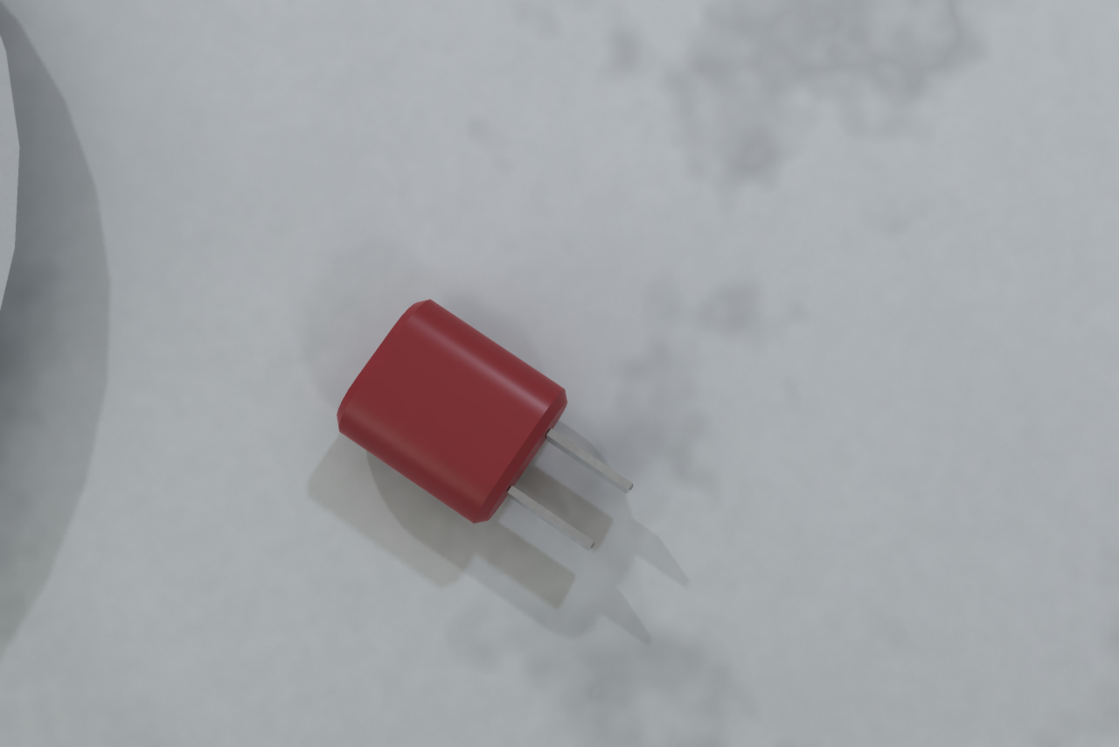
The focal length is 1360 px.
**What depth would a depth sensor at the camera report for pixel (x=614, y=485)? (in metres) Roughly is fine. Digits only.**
0.25

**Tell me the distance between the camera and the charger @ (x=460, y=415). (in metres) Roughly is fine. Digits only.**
0.24

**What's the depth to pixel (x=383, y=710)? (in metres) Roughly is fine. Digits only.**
0.25

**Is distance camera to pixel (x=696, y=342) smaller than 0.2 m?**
No.

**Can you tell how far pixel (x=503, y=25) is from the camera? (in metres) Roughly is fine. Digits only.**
0.28

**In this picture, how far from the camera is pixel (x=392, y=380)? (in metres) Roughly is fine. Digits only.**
0.24

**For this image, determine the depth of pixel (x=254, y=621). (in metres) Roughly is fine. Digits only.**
0.25

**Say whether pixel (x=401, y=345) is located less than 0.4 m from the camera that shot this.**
Yes.

